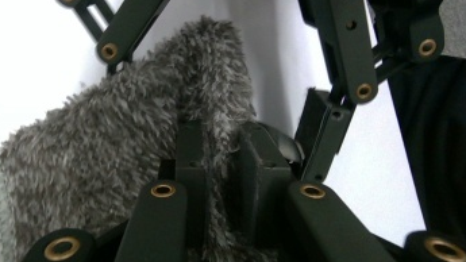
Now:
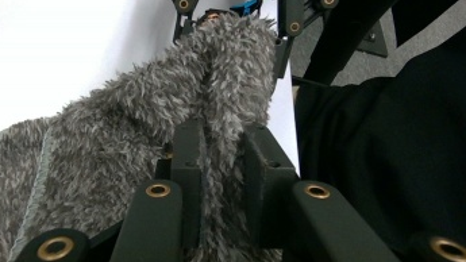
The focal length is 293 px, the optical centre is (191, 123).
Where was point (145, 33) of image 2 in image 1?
hidden
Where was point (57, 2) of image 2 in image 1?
[51, 80]
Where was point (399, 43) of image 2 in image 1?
out of view
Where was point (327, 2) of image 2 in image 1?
moved
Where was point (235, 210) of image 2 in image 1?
moved
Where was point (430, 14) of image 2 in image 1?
out of view
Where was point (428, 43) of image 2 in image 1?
out of view
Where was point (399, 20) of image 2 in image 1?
out of view
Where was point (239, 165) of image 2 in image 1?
moved
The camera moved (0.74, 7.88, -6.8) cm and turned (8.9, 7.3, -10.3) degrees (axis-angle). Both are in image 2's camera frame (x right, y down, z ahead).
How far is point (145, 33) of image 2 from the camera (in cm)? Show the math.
Match in image 1: hidden, so can't triangulate
Depth ≈ 22.7 cm
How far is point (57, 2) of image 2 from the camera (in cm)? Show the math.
Match in image 1: (51, 80)
Lens distortion: small
With the camera's turn undone = (51, 80) rotated by (-8.9, -7.3, 10.3) degrees = (12, 95)
Disparity in y = 95 − 2 = 93 px
Pixels from centre = 95 − 123 = -28 px
Depth = (focal length × move down − pixels from centre × move ahead) / disparity = (293 × 7.88 − (-28) × (-6.8)) / 93 = (2308.84 − 190.4) / 93 = 2118.44 / 93 = 22.8 cm
